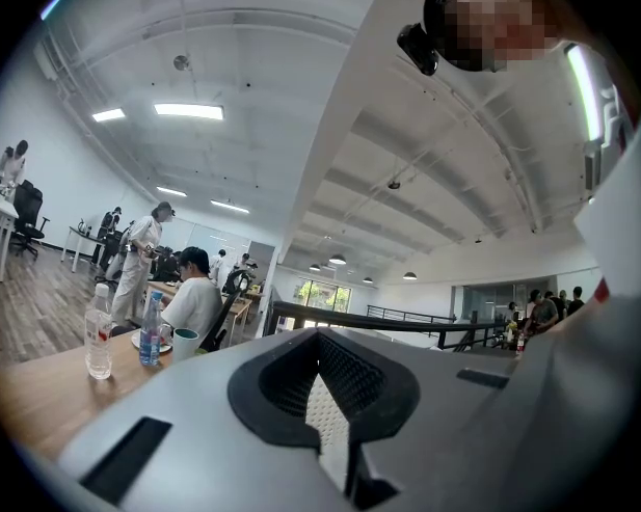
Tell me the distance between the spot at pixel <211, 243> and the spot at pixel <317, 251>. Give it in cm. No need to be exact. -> Approximately 411 cm
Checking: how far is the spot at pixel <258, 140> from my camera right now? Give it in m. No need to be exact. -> Approximately 2.58 m
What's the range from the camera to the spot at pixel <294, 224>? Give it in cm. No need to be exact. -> Approximately 267 cm
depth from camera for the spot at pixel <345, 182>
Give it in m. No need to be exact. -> Approximately 3.36 m
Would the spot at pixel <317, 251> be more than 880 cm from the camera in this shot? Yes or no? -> No
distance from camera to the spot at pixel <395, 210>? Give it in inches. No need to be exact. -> Approximately 156 in
